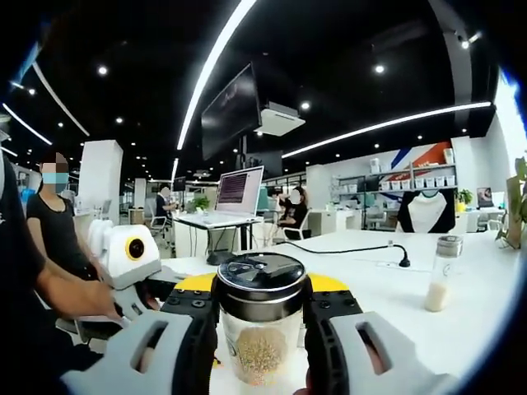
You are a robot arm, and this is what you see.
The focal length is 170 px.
How far would I have to move to get from the bottle at pixel (262, 345) to the point at (296, 170) in a straight line (metres)? A rough figure will do. Leave out the unit. Answer: 6.0
Does the bottle at pixel (262, 345) appear deeper in the image than the point at (373, 112)? Answer: No.
Which one is closer up, the point at (125, 196) or the point at (378, 109)? Answer: point at (378, 109)
For this image, determine the depth of the point at (296, 170). [metres] A rough figure will do. Leave out the unit. Answer: 5.9
does the point at (190, 286) exceed 0.2 meters in distance from the camera Answer: No.
Determine the distance from the point at (247, 288) to the point at (125, 196). [metres] A rough figure will do. Leave out the unit. Answer: 6.9
distance the point at (373, 112) and the point at (190, 286)
[metres] A rough figure will do. Leave out the unit. Answer: 4.3
